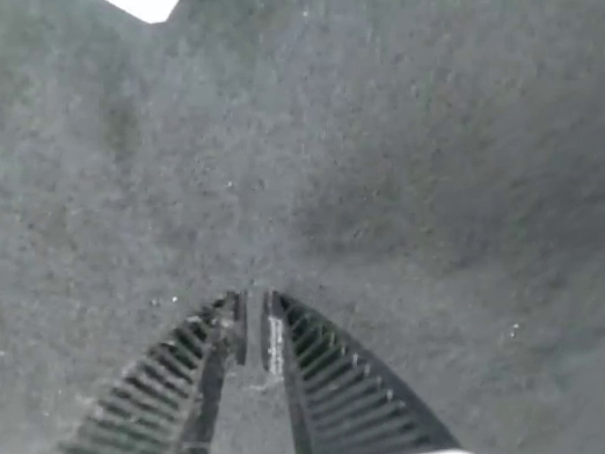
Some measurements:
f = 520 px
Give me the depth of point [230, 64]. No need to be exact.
116 millimeters
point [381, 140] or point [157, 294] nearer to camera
Point [381, 140]
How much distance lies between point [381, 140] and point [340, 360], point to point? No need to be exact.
52 millimeters
